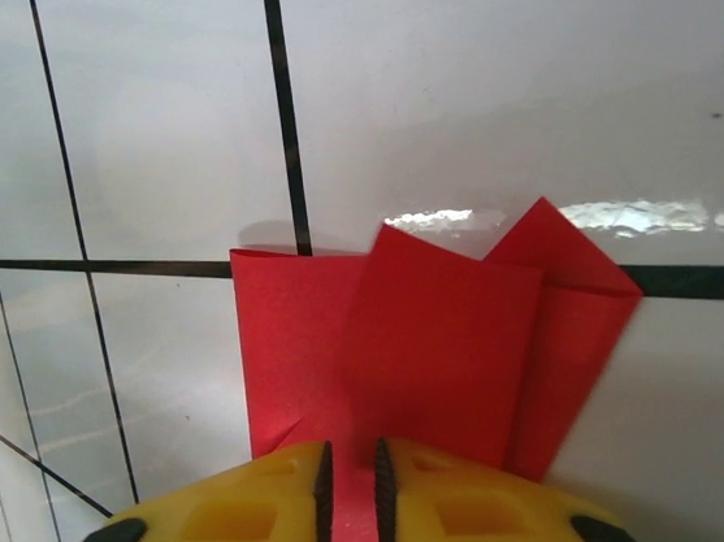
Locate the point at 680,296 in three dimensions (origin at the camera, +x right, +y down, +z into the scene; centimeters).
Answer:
(3.8, 0.3, 6.1)

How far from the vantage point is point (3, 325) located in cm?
23.2

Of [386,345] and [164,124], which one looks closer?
[386,345]

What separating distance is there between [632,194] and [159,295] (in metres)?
0.115

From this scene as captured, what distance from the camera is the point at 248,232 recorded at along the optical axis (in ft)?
0.353

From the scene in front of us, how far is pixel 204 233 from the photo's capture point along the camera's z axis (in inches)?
4.62

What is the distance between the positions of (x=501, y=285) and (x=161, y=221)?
0.090 metres

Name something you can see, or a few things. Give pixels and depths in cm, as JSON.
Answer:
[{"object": "layered folds", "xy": [436, 335], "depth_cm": 8.2}]

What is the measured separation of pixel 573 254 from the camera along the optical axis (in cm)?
6.8

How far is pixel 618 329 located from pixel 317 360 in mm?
55

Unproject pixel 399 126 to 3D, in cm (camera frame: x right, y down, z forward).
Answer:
(0.6, -2.2, 8.0)

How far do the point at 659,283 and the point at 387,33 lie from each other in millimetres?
52

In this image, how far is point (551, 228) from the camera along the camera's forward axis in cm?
6.9

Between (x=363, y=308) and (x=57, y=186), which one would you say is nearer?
(x=363, y=308)

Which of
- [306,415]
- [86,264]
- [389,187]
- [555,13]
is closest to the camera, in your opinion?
[555,13]

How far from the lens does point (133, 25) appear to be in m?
0.118

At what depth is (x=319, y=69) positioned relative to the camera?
8.7 centimetres

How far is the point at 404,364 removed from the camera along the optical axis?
0.087 metres
